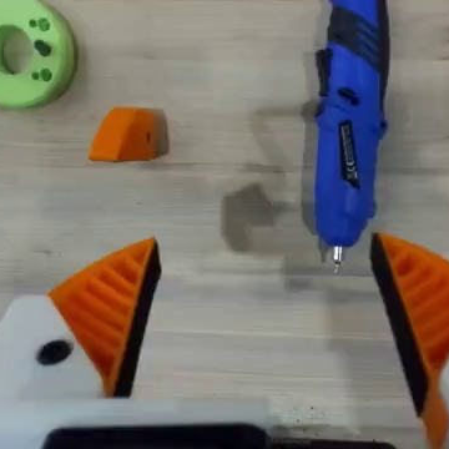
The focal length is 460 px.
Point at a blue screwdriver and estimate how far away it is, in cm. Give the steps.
Position in the image: (354, 56)
Edges: (319, 136), (384, 136)
Size in the image = 384 - 319 = 65 px
True size ≈ 4.9 cm
Depth = focal length * true size / size in the image = 460 * 4.9 / 65 = 34.7 cm
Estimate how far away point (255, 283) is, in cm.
40.1
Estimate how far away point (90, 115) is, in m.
0.385
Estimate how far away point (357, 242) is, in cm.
39.0
